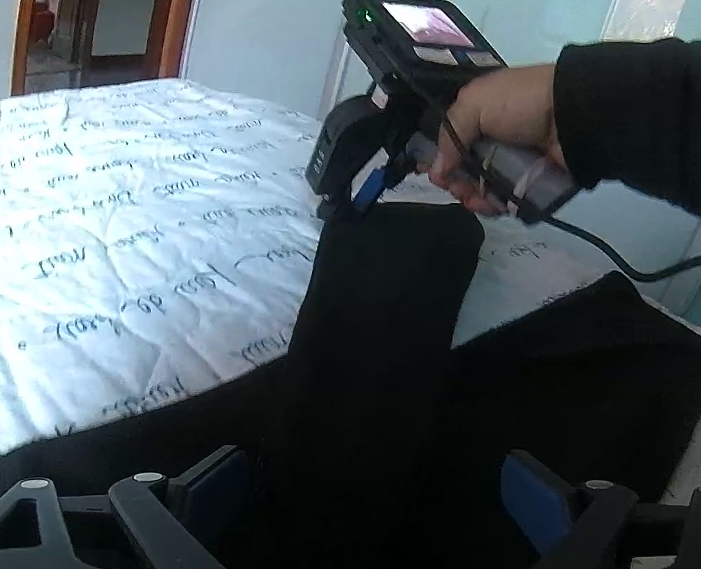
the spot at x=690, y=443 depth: 257 millimeters
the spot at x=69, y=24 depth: 3122 millimeters
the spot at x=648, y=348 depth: 322 millimeters
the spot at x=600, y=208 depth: 683 millimeters
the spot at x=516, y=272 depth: 406 millimeters
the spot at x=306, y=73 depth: 1058 millimeters
